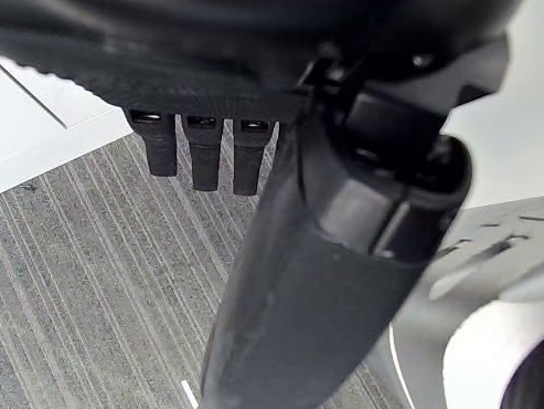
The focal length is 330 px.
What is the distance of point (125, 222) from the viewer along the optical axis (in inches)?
24.15

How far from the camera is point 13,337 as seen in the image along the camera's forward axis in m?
0.56

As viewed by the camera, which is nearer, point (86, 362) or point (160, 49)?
point (160, 49)

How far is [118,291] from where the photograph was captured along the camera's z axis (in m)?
0.59

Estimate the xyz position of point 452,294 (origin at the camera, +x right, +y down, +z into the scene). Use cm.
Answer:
(3.7, 1.9, 7.1)

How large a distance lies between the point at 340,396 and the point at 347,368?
0.56 m

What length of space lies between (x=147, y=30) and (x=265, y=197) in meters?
0.03

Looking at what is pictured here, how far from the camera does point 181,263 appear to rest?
61.0cm

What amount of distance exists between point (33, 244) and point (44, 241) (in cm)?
2.0

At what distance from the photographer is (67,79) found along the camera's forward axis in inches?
2.46

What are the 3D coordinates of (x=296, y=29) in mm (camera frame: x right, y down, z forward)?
(3, -24, 45)

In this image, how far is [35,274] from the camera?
58.3cm

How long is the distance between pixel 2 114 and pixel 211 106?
0.47 metres

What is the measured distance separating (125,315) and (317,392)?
1.963 ft

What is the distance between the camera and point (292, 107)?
0.07m

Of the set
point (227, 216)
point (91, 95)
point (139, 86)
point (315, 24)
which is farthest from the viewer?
point (227, 216)

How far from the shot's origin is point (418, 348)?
0.243 feet

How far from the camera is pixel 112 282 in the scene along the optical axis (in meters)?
0.59

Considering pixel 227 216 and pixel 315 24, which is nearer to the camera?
pixel 315 24

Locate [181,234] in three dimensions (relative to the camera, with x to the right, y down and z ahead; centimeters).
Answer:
(-17.0, 5.7, 61.9)

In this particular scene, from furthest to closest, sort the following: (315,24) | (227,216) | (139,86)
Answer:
(227,216) → (139,86) → (315,24)

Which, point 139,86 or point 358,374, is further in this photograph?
point 358,374

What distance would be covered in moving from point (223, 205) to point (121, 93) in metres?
0.56
